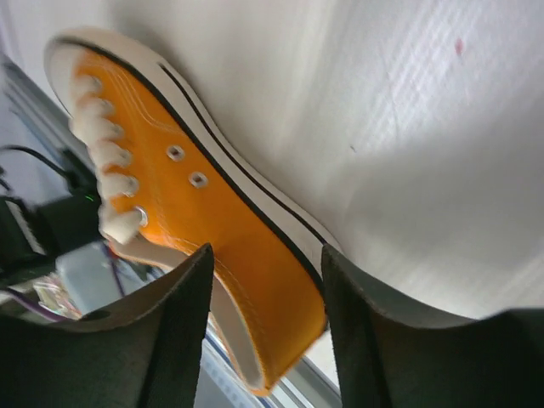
With 7 cm more along my pointing direction, would I still be short of the orange shoe seen at [178, 190]?
No
Camera view: the orange shoe seen at [178, 190] left or right of the gripper?
It's left for the orange shoe seen at [178, 190].
